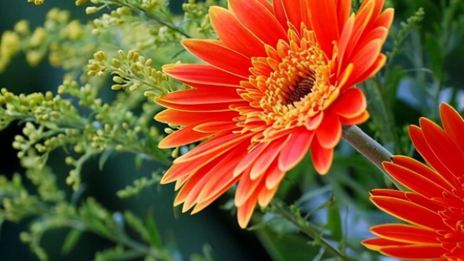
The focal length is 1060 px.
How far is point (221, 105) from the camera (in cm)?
34.6
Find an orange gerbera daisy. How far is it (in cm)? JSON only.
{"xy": [273, 82], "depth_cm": 34.6}
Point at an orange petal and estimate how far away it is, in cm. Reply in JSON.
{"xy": [319, 7], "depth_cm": 32.4}
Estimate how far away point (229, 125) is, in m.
0.34
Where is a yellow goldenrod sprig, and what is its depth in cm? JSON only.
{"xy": [131, 73], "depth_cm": 34.5}
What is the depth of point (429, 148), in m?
0.33
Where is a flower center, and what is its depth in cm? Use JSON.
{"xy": [287, 86], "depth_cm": 34.7}
